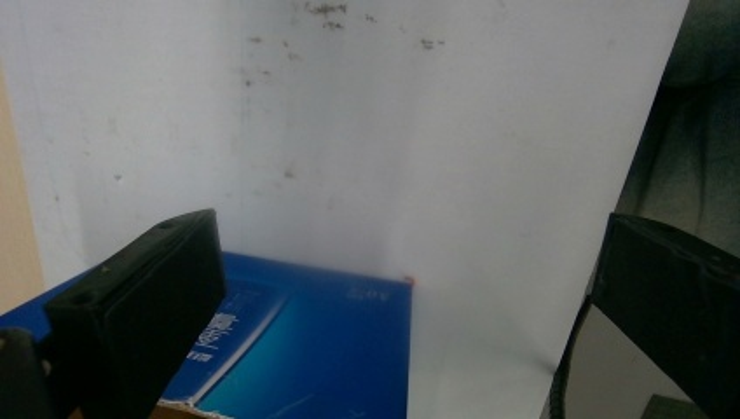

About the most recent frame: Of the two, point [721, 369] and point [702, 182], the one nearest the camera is point [721, 369].
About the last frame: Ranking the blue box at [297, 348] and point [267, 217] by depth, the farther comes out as point [267, 217].
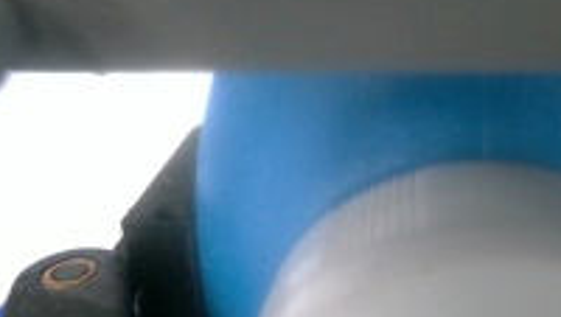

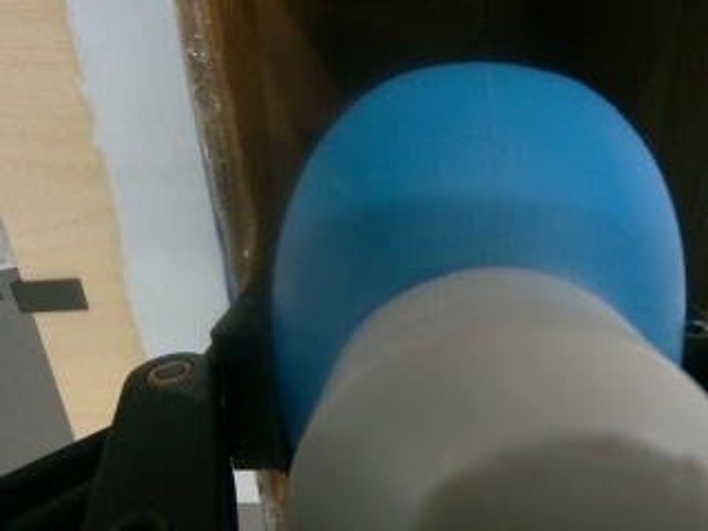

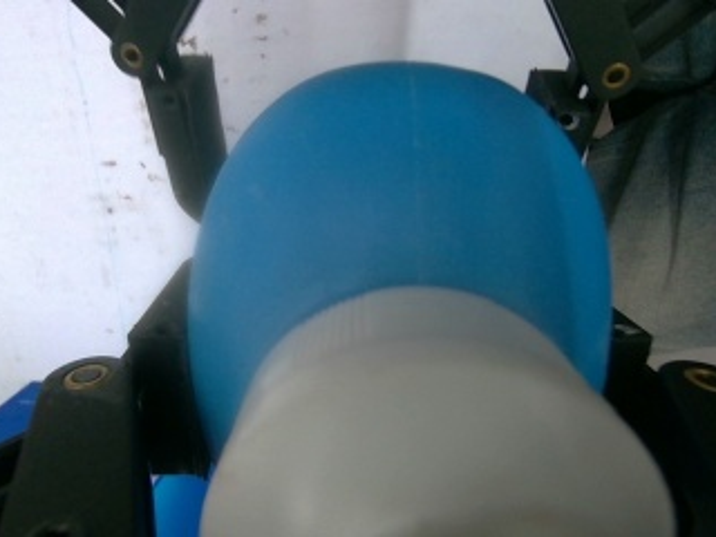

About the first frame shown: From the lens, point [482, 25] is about 0.260 m away.
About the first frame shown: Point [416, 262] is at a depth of 0.321 m.
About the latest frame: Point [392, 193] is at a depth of 0.082 m.
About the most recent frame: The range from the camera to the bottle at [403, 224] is 0.081 m.
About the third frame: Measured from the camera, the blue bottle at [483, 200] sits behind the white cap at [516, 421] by 0.026 m.
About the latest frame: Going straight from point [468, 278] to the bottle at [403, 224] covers 0.014 m.
